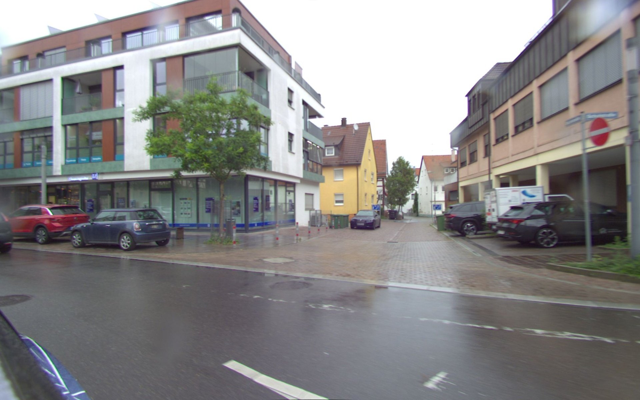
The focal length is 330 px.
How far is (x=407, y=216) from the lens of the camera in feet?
244

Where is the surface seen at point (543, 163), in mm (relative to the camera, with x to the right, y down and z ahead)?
(10052, -1496, 14658)

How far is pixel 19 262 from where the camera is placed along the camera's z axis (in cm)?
909

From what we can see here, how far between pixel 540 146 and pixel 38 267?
60.1 feet

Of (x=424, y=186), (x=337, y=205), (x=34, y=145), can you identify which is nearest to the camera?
(x=34, y=145)

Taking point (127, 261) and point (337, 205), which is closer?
point (127, 261)

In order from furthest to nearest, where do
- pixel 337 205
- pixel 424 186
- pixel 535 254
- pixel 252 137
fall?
pixel 424 186, pixel 337 205, pixel 252 137, pixel 535 254

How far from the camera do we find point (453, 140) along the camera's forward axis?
31981 mm

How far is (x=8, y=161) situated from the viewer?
80.0 ft

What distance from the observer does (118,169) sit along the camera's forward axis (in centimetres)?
1862

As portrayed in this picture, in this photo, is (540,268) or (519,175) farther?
(519,175)

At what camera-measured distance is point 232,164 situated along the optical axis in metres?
14.0

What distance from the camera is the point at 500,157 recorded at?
756 inches

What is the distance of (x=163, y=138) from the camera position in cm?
1201

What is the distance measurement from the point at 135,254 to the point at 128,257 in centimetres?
31

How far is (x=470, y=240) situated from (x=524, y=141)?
5602mm

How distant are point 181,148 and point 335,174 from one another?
2661cm

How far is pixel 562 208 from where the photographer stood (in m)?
7.29

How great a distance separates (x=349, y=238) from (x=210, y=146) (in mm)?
8931

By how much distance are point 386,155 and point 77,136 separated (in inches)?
1658

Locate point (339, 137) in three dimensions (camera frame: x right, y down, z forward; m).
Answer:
(3.03, -7.25, 40.52)

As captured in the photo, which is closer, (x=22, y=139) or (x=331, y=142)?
(x=22, y=139)

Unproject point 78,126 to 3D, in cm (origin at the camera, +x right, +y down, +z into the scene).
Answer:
(-1422, -423, 1995)
